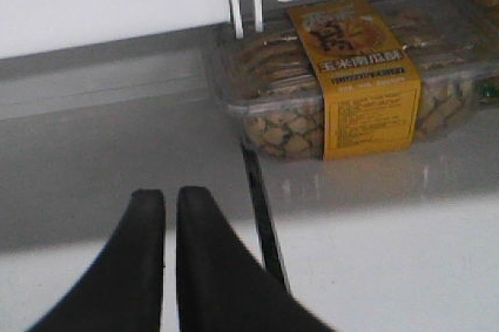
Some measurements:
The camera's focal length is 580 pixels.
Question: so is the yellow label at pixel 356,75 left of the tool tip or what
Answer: Nope.

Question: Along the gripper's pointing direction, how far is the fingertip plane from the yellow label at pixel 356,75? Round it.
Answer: The remaining forward travel before the fingers are even with the yellow label at pixel 356,75 is 33 centimetres.

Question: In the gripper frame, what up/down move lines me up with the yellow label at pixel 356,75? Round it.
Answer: For the arm to point straight at the yellow label at pixel 356,75, its up/down shift in the tool frame is 8 centimetres down.

